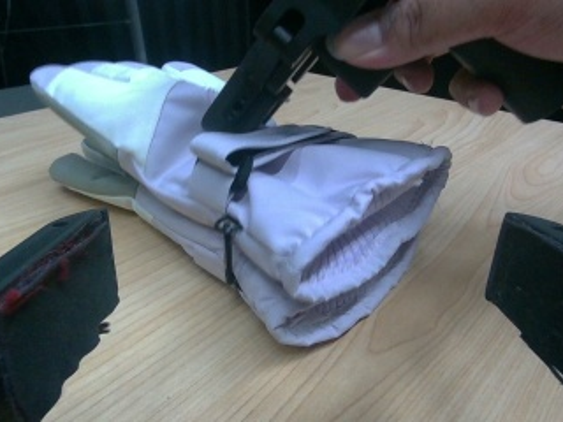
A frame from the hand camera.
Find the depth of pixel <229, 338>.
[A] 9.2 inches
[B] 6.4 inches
B

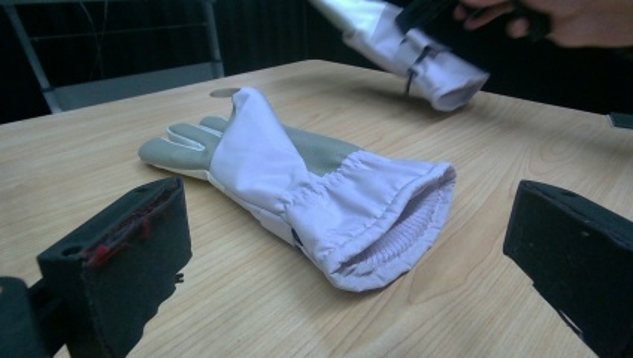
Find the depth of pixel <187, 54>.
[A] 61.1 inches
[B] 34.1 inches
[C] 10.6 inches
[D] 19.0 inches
A

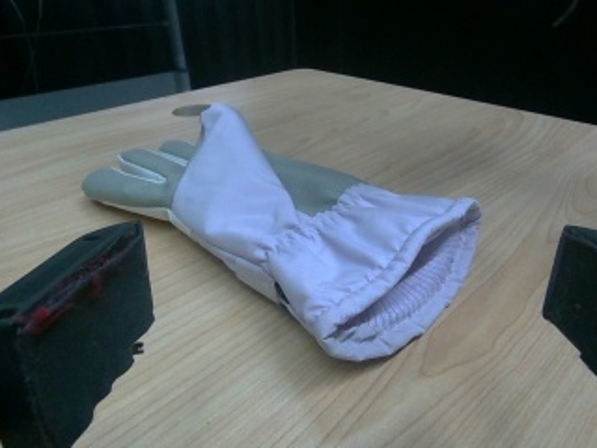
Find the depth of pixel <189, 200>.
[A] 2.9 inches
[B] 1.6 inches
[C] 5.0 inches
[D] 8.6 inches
D

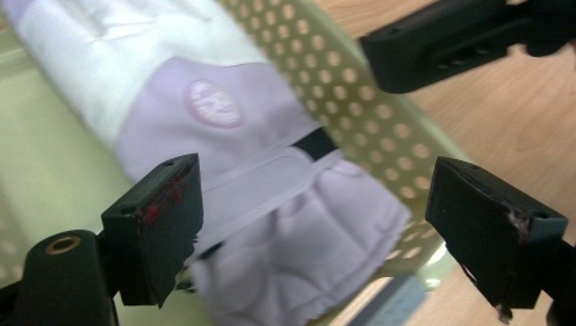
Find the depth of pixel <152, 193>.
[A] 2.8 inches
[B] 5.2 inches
A

